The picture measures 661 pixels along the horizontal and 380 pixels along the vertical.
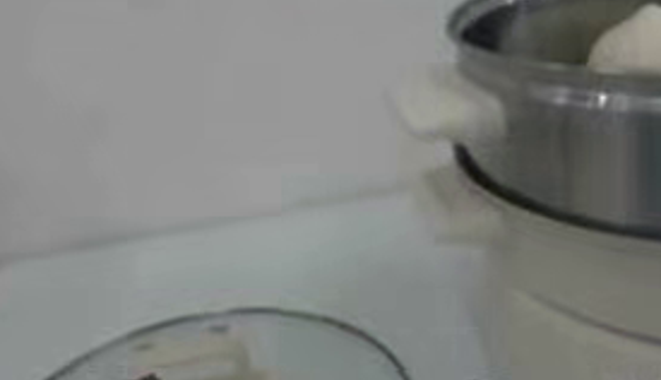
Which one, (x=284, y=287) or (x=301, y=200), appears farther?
(x=301, y=200)

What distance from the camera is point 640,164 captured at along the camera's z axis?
0.333 metres

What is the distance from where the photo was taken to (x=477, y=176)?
42.4cm

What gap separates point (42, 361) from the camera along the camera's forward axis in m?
0.584

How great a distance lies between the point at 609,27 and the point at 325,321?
0.279 meters

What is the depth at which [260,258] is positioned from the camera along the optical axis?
26.99 inches

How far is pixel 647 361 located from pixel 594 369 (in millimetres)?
29

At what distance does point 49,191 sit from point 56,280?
0.292 ft

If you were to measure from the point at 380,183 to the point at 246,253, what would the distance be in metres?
0.155

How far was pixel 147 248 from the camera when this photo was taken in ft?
2.403

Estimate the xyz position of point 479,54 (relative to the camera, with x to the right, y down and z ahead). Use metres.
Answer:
(0.070, -0.065, 0.383)

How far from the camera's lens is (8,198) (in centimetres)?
73.5

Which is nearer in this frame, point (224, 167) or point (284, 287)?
point (284, 287)

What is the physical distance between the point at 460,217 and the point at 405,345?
15.3 cm

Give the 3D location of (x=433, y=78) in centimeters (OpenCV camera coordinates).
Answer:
(5.4, -5.9, 42.4)

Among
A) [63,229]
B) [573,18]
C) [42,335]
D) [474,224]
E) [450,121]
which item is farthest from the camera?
[63,229]

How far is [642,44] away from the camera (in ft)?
1.548

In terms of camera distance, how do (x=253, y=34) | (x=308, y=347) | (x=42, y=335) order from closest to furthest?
(x=308, y=347) → (x=42, y=335) → (x=253, y=34)

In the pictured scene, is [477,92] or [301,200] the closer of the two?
[477,92]

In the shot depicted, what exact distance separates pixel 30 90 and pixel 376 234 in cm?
33.6

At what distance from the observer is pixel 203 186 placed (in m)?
0.750

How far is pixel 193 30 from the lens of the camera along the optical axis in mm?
692

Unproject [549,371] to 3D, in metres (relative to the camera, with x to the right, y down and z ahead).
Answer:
(0.115, 0.096, 0.422)
